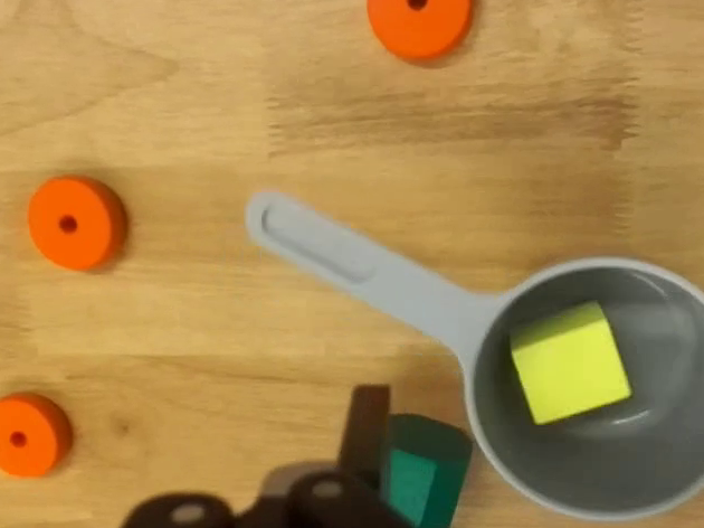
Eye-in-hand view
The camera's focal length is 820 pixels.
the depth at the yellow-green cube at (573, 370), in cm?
Looks like 28 cm.

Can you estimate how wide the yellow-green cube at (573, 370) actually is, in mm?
Best guess: 35 mm.

